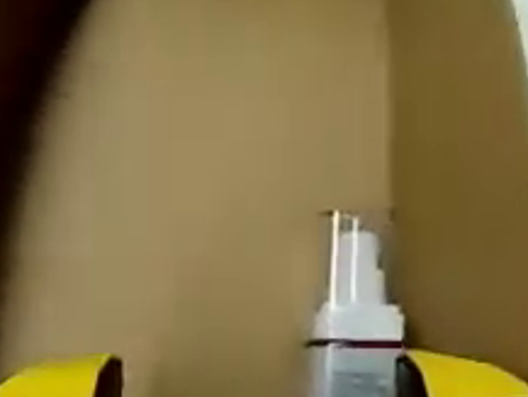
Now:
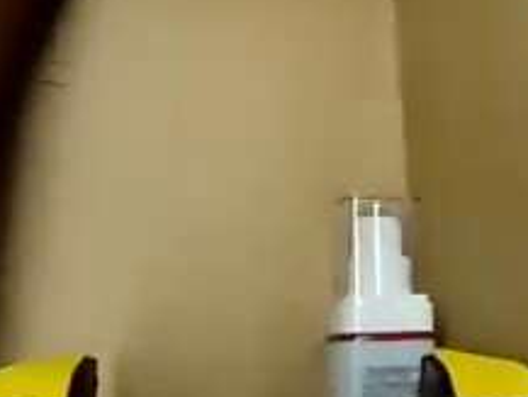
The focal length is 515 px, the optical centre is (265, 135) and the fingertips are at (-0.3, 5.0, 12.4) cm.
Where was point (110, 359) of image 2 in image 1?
[129, 361]
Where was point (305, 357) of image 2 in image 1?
[281, 361]
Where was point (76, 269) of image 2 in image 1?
[83, 273]
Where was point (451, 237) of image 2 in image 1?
[427, 249]
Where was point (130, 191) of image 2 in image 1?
[134, 201]
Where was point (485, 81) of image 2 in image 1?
[462, 107]
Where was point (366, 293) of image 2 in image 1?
[341, 302]
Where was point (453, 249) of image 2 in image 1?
[428, 259]
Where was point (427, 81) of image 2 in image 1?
[412, 105]
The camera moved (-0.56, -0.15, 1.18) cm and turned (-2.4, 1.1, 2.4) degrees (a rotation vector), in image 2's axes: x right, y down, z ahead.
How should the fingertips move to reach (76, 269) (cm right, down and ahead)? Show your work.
Same point in image 1: (83, 273)
Lens distortion: too large to triangulate
Depth by eye ≈ 14.5 cm
Right of the camera ≈ -5.7 cm
Down from the camera ≈ 4.1 cm
Offset = (right, down, depth) - fingertips = (-5.7, 4.1, 14.5) - (-0.3, 5.0, 12.4) = (-5.4, -0.9, 2.1) cm
Between the fingers? no
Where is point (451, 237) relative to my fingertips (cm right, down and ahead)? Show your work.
Same point in image 1: (427, 249)
Lens distortion: significant, but it mostly cancels in the depth
With the camera's turn undone = (427, 249) rotated by (2.4, -1.1, -2.4) degrees = (419, 219)
Disparity in x = 419 - 451 = -32 px
Pixels from centre = 419 - 265 = 154 px
Depth = (focal length · move right - pixels from centre · move ahead) / disparity = (515 · (-0.56) - 154 · 1.18) / (-32) = (-288.4 - 181.72) / (-32) = -470.12 / (-32) = 14.7 cm
Right of the camera ≈ 5.7 cm
Down from the camera ≈ 3.1 cm
Offset = (right, down, depth) - fingertips = (5.7, 3.1, 14.7) - (-0.3, 5.0, 12.4) = (6.0, -1.9, 2.3) cm
Between the fingers? no
